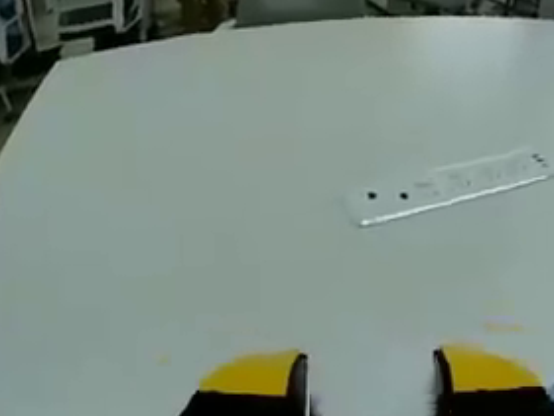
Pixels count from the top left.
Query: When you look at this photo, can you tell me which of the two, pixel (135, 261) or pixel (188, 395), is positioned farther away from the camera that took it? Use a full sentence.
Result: Measured from the camera, the farther of pixel (135, 261) and pixel (188, 395) is pixel (135, 261).
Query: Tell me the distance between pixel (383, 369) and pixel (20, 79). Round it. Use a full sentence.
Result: distance from pixel (383, 369) to pixel (20, 79) is roughly 132 inches
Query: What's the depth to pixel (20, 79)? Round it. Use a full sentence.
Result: In camera coordinates, pixel (20, 79) has a depth of 105 inches.
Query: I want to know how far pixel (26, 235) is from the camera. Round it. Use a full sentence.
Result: The camera sees pixel (26, 235) at a depth of 16 inches.
